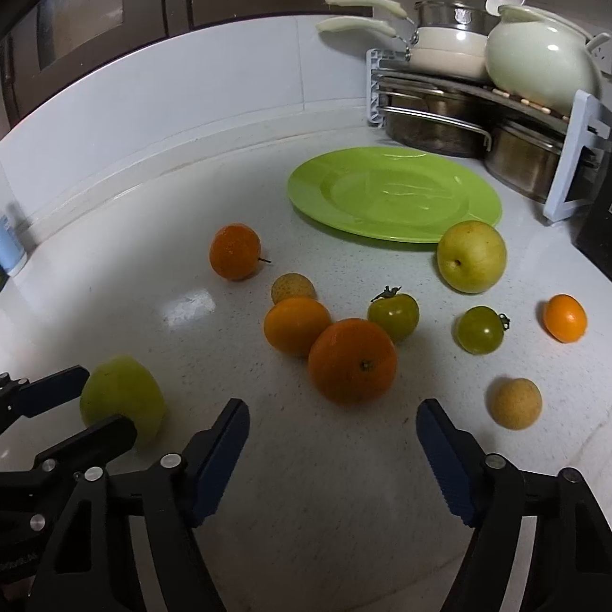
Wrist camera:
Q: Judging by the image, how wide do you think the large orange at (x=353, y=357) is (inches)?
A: 1.6 inches
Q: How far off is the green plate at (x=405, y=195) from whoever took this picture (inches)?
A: 11.0 inches
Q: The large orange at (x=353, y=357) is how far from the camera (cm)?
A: 12.5 centimeters
